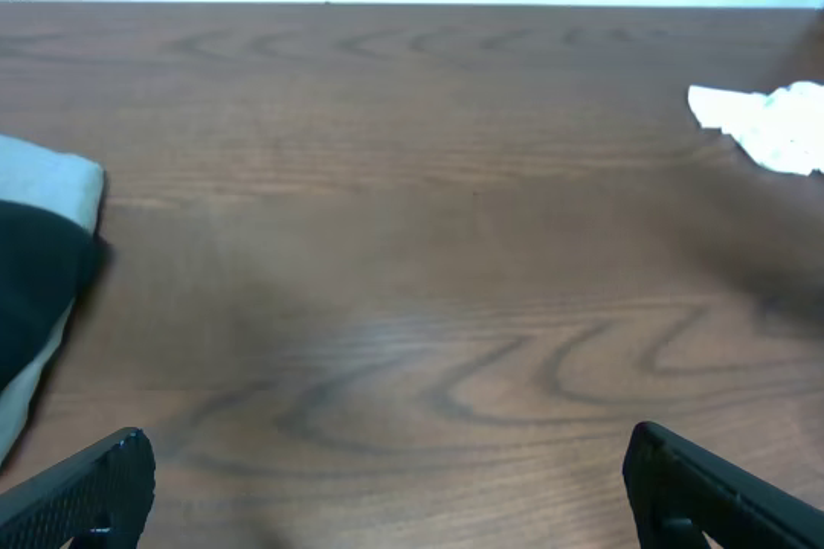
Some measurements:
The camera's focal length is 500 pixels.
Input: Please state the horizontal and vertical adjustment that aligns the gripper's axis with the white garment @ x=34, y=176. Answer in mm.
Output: Left by 269 mm; down by 27 mm.
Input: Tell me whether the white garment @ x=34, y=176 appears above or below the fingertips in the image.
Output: Above.
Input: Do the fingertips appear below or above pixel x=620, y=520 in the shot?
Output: Above.
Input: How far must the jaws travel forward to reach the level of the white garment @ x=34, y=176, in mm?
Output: 306 mm.
